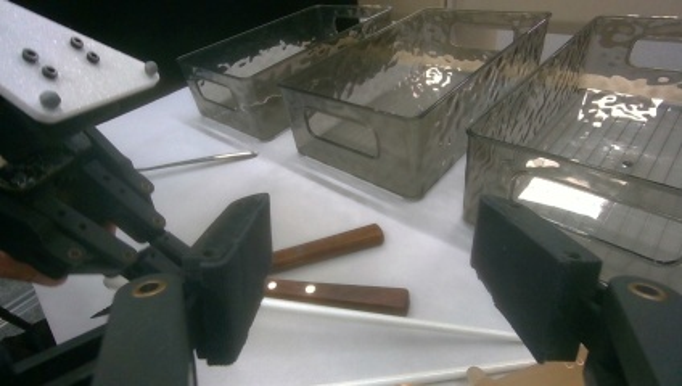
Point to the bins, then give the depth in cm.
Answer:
(402, 97), 43.5 cm

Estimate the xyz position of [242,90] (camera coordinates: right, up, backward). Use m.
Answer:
(-0.102, 0.106, -0.363)

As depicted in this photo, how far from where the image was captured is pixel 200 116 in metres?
0.478

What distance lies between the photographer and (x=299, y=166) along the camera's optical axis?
351 mm

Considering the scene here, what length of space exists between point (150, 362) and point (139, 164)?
410 mm

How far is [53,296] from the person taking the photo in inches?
10.36

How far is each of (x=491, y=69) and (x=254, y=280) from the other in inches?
11.40

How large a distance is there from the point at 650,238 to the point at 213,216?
325 mm

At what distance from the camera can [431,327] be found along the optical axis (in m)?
0.202

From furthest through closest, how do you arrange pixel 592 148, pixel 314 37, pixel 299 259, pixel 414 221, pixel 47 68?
1. pixel 314 37
2. pixel 592 148
3. pixel 414 221
4. pixel 299 259
5. pixel 47 68

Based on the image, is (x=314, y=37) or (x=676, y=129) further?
(x=314, y=37)

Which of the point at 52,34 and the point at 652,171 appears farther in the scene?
the point at 652,171

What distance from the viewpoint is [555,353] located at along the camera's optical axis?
68 millimetres

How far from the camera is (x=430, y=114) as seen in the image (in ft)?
0.813

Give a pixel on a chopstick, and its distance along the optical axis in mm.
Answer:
(402, 322), 207 mm

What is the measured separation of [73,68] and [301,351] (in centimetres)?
17.6

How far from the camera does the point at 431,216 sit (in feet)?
0.888

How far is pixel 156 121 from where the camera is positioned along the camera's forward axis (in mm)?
486

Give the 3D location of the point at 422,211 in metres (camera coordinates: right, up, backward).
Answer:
(0.064, -0.015, -0.276)

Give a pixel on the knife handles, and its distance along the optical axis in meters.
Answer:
(338, 295), 0.216 meters
